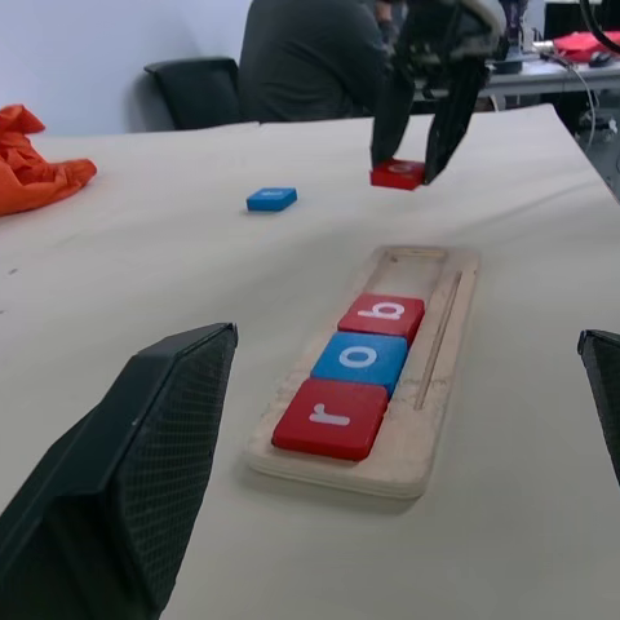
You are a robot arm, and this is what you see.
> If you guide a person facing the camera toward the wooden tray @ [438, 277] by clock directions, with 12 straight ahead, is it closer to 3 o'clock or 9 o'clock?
9 o'clock
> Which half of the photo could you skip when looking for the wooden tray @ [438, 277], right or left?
left
